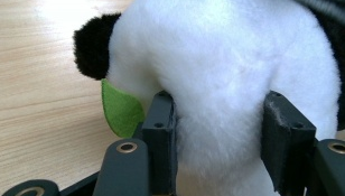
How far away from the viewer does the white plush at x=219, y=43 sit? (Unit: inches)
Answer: 3.9
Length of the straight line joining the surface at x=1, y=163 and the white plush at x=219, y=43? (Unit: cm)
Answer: 13.5
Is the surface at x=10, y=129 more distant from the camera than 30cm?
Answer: no
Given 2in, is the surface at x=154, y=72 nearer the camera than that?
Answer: no
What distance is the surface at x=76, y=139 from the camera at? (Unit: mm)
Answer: 161
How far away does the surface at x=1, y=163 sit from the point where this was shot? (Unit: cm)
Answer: 14.2
